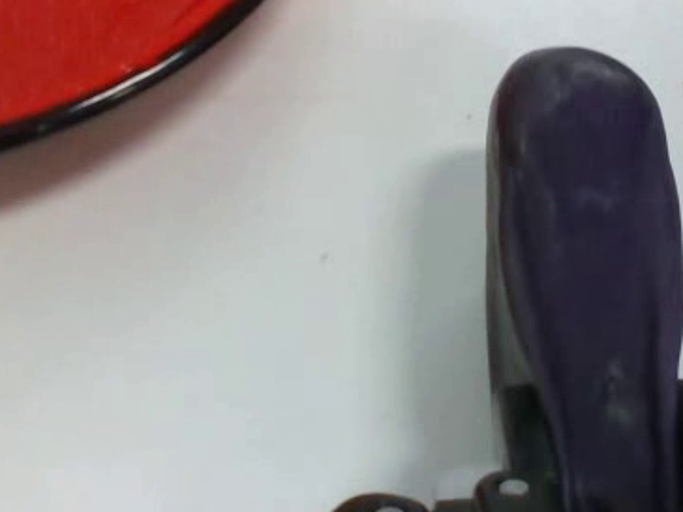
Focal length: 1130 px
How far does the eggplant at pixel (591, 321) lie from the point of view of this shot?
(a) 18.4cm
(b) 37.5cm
a
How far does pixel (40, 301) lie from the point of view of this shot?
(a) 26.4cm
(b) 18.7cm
a
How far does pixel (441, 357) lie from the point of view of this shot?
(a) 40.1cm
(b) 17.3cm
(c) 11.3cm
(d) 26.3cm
d
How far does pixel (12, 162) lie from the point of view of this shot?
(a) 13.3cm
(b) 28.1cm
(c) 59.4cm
b
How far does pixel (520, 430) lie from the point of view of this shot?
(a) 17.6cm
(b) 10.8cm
a
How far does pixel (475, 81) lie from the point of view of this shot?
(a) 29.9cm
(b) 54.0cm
a
